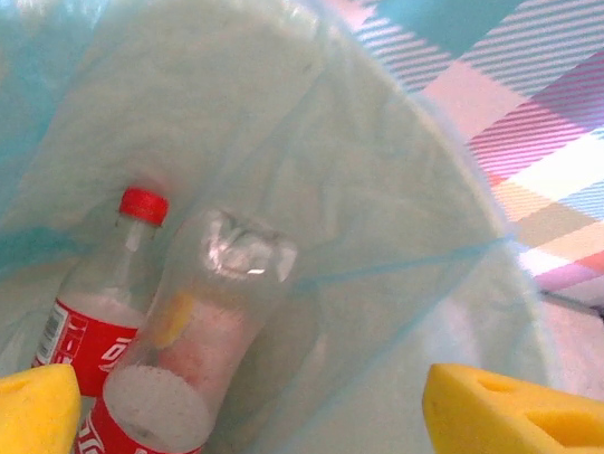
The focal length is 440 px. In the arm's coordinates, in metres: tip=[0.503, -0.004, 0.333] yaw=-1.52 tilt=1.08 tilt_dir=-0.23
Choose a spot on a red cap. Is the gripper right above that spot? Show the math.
Red cap: at (144, 206)
Where the gripper would land: (100, 446)
Offset right in the image ≈ 0.004 m
Offset up in the image ≈ 0.139 m
Image right, in the arm's axes = (cos(yaw), sin(yaw)) = (cos(-1.52), sin(-1.52)) = (0.051, -0.999)
Image up, in the arm's axes = (-sin(yaw), cos(yaw)) = (0.999, 0.051)
Move = offset right × image right + offset up × image up = 0.004 × (0.051, -0.999) + 0.139 × (0.999, 0.051) = (0.139, 0.003) m
Target = tip + move = (0.503, -0.004) + (0.139, 0.003) = (0.642, -0.001) m
Length of the move = √(0.139² + 0.003²) = 0.139 m
Lined up (within 0.02 m)? 0.139 ≥ 0.02, so no
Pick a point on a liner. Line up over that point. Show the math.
Liner: at (377, 208)
Where the gripper would land: (100, 446)
Offset right in the image ≈ 0.099 m
Offset up in the image ≈ 0.105 m
Image right, in the arm's axes = (cos(yaw), sin(yaw)) = (cos(-1.52), sin(-1.52)) = (0.051, -0.999)
Image up, in the arm's axes = (-sin(yaw), cos(yaw)) = (0.999, 0.051)
Move = offset right × image right + offset up × image up = 0.099 × (0.051, -0.999) + 0.105 × (0.999, 0.051) = (0.110, -0.094) m
Target = tip + move = (0.503, -0.004) + (0.110, -0.094) = (0.613, -0.098) m
Length of the move = √(0.110² + (-0.094)²) = 0.145 m
Already lined up (within 0.02 m)? 0.145 ≥ 0.02, so no
